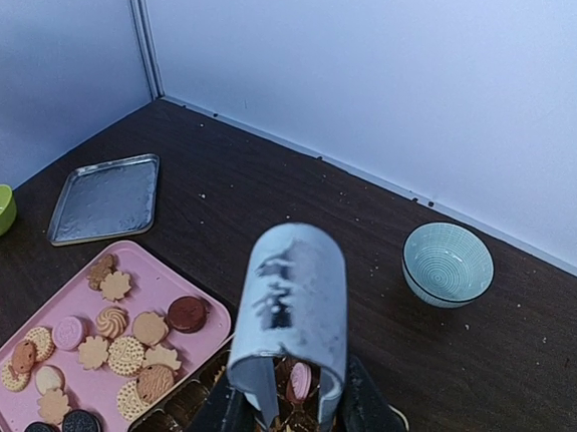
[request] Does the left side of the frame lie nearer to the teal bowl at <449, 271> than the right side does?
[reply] No.
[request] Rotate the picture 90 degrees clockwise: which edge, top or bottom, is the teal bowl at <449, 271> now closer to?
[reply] Bottom.
